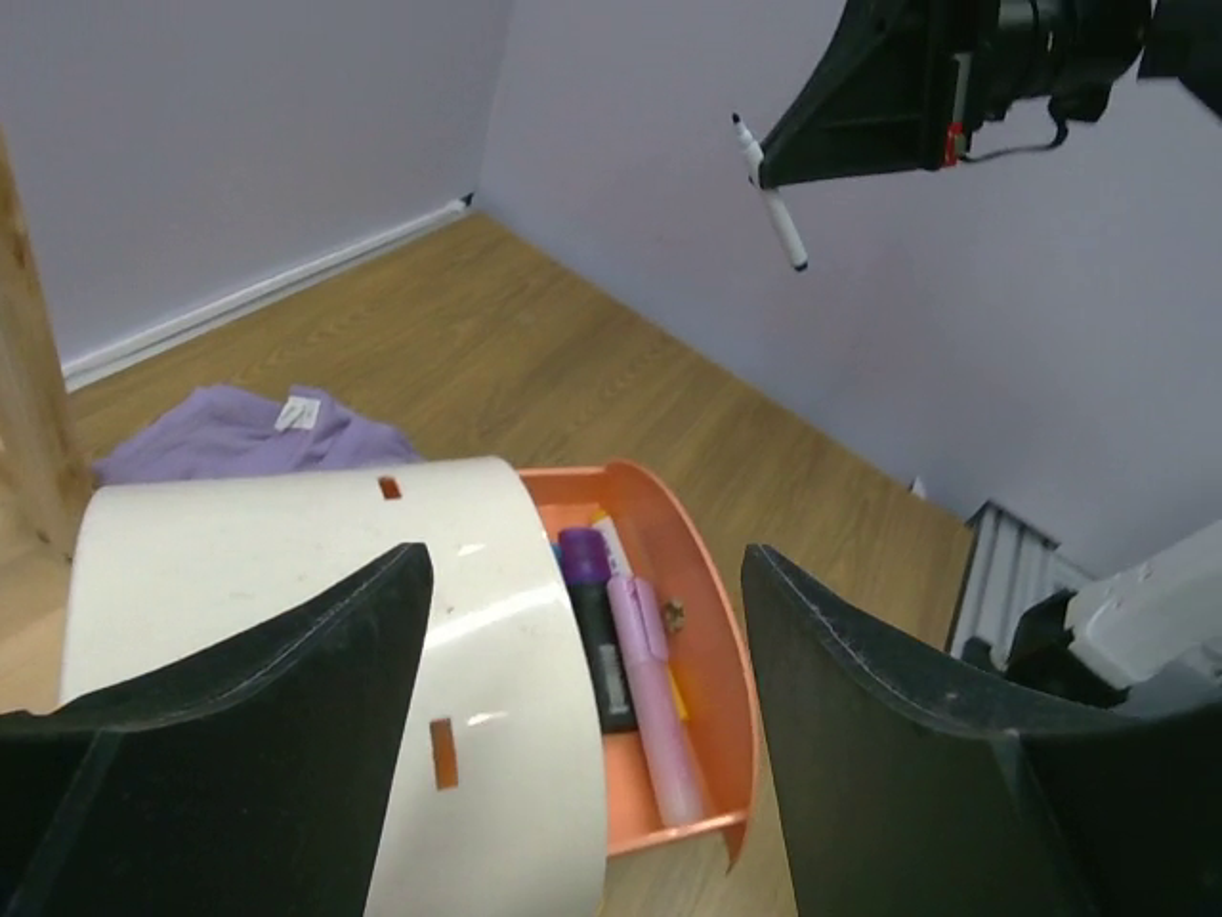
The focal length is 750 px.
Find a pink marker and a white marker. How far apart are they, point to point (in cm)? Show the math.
Pink marker: pixel (634, 606), depth ≈ 35.6 cm
White marker: pixel (753, 151), depth ≈ 35.2 cm
Offset across the image ≈ 22.3 cm
Depth offset = 35.6 − 35.2 = 0.4 cm
Total distance = √(offset across the image² + depth offset²) = √(22.3² + 0.4²) = 22.3 cm
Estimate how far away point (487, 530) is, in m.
0.300
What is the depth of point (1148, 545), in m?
0.797
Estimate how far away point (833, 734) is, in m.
0.089
